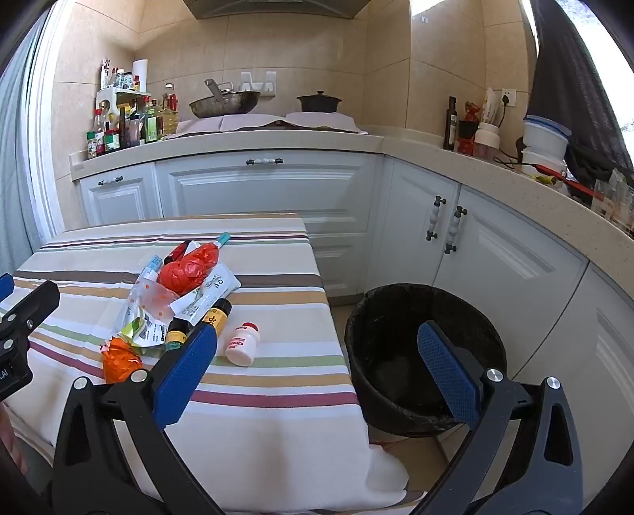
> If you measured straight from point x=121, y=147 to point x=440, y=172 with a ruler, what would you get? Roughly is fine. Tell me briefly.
roughly 1085 millimetres
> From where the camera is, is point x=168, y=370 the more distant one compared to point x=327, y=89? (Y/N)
N.
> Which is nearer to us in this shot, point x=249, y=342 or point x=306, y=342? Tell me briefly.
Going with point x=249, y=342.
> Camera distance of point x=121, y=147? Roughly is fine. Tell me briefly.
Looks like 645 millimetres.
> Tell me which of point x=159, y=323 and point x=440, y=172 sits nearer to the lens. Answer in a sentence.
That would be point x=159, y=323.
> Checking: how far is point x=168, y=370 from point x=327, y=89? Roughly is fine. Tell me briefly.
Close to 1409 millimetres.
